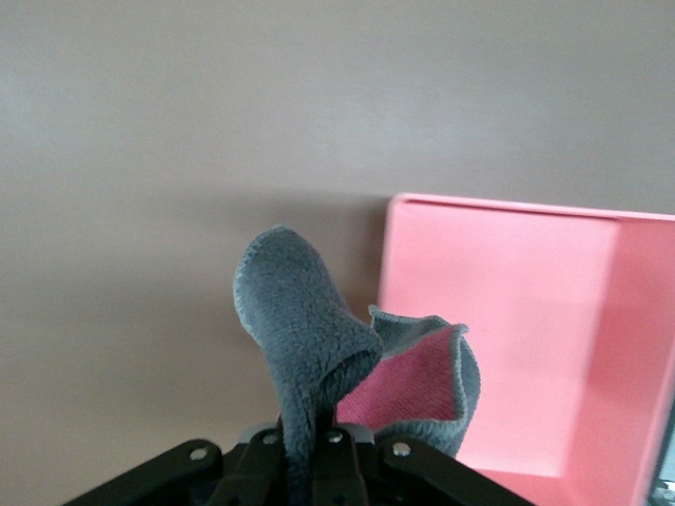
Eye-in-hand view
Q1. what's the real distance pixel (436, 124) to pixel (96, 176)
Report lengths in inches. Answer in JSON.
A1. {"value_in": 13.9}

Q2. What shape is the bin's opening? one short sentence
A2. It looks rectangular, though part of it is cut off by the frame.

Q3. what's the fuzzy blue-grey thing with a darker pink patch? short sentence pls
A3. It's a cloth, held bunched up in the gripper.

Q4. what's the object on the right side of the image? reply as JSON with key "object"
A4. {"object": "pink plastic bin"}

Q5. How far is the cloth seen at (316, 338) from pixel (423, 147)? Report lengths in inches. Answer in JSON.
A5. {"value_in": 12.2}

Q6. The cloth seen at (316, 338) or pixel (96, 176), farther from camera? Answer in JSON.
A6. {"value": "pixel (96, 176)"}

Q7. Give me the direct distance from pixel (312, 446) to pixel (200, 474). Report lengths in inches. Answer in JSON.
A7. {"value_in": 1.2}

